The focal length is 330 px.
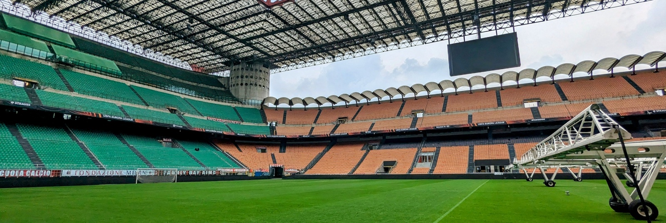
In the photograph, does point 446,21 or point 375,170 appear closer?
point 446,21

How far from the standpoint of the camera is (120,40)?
156 feet

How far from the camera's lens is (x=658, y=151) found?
6.40 metres

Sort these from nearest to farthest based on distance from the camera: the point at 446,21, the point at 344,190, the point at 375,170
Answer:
the point at 344,190, the point at 446,21, the point at 375,170

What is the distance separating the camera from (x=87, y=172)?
1042 inches

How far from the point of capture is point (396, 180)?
33156mm

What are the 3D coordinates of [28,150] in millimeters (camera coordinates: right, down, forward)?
(-25092, 3194, 26984)

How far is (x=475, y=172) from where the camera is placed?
3706 cm

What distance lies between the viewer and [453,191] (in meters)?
16.4

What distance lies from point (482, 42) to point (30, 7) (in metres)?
49.1

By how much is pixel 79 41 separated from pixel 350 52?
37.6 meters

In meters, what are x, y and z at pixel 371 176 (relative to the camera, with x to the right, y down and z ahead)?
(4.75, 8.07, 40.38)

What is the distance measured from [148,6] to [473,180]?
3825cm

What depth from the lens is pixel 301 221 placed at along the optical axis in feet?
24.6

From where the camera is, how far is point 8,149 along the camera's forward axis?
2583 cm

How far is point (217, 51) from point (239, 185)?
30870mm

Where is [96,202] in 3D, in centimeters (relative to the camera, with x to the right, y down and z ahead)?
(-838, 322, 1159)

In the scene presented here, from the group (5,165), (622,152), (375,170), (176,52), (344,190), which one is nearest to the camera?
(622,152)

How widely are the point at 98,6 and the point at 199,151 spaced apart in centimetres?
2024

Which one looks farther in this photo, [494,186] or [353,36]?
[353,36]

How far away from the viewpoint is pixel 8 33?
1428 inches

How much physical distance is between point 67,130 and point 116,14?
45.3 ft

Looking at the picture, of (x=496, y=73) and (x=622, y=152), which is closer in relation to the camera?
(x=622, y=152)
